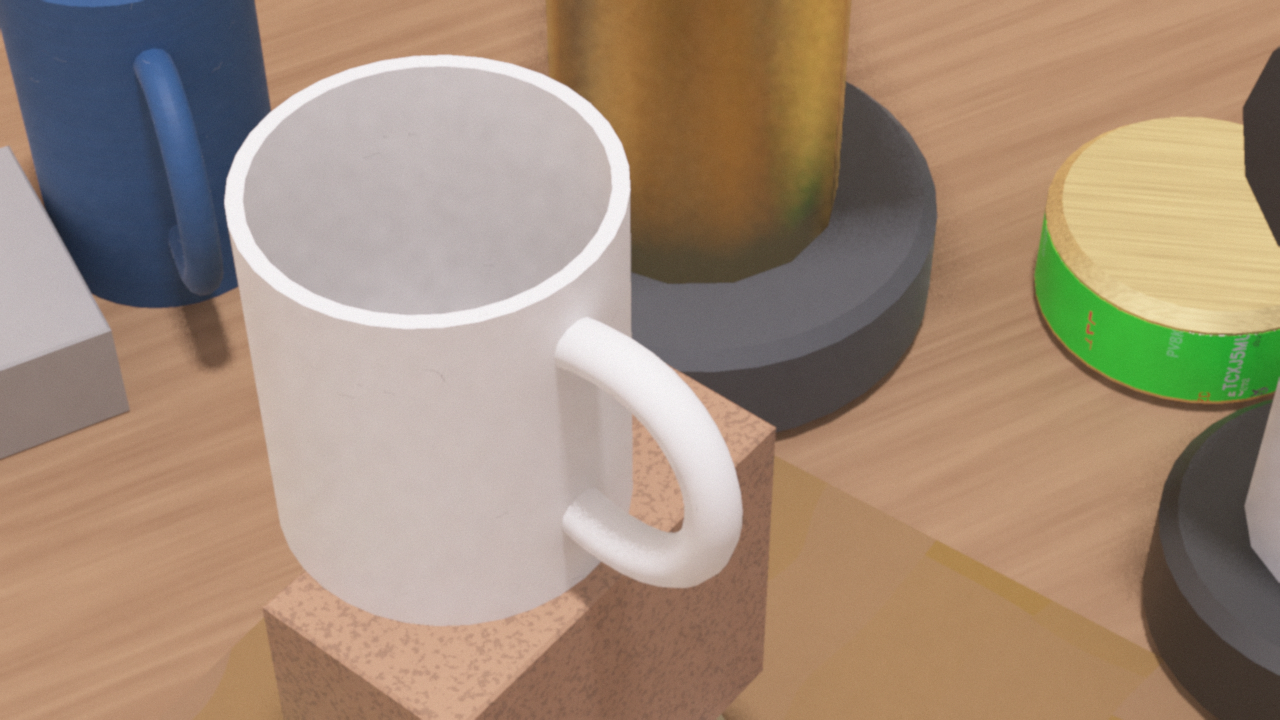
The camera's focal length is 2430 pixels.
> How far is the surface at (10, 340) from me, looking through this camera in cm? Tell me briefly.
It's roughly 62.9 cm from the lens.
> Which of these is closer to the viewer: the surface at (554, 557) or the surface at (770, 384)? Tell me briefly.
The surface at (554, 557) is closer.
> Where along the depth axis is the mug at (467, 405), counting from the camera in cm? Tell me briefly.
About 41.2 cm from the camera.
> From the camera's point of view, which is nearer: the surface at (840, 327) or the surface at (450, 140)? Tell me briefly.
The closer one is the surface at (450, 140).
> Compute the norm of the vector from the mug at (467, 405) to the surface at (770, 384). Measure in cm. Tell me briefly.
Around 22.5 cm, point to point.
